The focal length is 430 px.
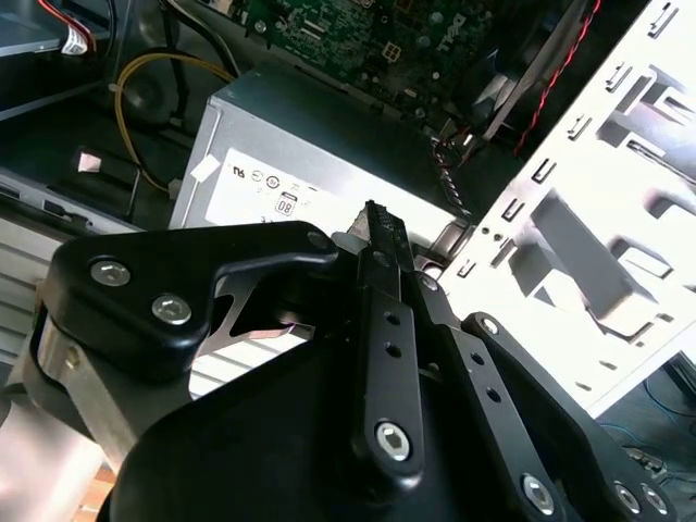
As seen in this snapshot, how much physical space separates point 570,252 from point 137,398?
1.089 feet

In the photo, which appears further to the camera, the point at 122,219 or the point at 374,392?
the point at 122,219

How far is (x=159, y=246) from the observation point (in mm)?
88

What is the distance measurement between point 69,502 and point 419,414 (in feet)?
1.629

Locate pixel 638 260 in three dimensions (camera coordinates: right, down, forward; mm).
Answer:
(267, 3, 389)

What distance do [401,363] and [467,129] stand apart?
23.6 cm

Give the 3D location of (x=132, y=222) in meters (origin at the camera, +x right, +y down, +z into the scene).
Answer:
(-0.112, -0.018, 0.225)

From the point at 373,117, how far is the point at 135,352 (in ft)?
0.916

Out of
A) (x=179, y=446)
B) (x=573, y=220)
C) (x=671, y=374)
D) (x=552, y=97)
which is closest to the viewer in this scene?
(x=179, y=446)

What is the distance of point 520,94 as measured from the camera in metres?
0.184

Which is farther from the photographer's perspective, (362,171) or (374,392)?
(362,171)

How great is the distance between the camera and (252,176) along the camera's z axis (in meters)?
0.211

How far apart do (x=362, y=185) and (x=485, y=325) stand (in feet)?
0.369

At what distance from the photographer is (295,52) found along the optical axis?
0.311m

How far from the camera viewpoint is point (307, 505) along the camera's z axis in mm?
58

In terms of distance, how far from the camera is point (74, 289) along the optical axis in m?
0.071

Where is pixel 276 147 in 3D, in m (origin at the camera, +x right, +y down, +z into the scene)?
(-0.033, -0.052, 0.203)

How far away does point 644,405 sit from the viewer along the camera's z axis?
5.275ft

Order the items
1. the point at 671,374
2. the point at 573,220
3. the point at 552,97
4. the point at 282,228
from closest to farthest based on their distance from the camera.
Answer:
the point at 282,228, the point at 552,97, the point at 573,220, the point at 671,374

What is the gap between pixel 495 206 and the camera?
201 millimetres

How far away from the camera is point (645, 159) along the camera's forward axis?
13.02 inches

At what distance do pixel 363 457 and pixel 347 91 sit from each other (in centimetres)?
30.7
